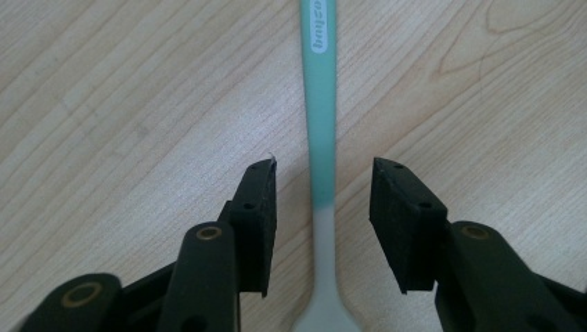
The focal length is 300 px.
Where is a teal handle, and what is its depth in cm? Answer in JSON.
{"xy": [320, 130], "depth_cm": 13.0}
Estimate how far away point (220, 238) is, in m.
0.068
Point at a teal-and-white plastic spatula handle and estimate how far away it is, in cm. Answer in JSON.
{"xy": [324, 317], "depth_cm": 13.1}
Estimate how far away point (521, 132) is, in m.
0.128
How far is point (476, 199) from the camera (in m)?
0.129
